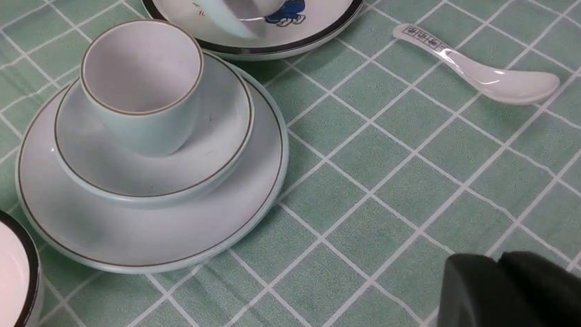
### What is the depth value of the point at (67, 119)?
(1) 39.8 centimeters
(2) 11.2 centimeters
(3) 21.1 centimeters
(1) 39.8 centimeters

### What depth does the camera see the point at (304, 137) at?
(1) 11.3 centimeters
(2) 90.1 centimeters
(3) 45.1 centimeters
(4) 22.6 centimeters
(3) 45.1 centimeters

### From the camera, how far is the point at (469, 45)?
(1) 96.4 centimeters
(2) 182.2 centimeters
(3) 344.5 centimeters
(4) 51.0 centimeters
(4) 51.0 centimeters

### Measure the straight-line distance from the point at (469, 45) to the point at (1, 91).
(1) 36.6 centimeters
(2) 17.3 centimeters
(1) 36.6 centimeters

